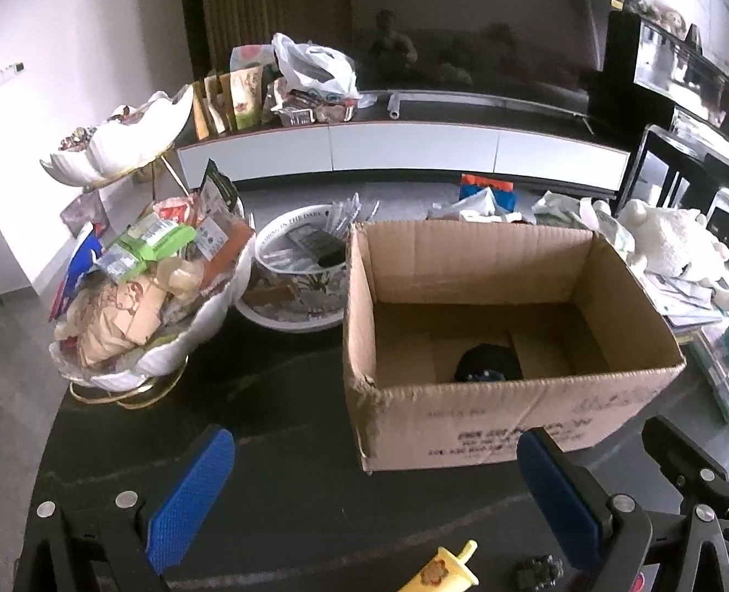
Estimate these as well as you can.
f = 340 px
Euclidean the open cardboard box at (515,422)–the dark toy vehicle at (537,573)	0.13 metres
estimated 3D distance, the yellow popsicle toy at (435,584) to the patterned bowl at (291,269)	0.33 metres
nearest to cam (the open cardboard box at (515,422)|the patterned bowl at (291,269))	The open cardboard box
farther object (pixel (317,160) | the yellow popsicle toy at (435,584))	Pixel (317,160)
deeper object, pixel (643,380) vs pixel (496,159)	Pixel (496,159)
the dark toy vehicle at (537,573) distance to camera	0.16 metres
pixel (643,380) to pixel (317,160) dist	1.30 metres
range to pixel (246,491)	0.25 metres
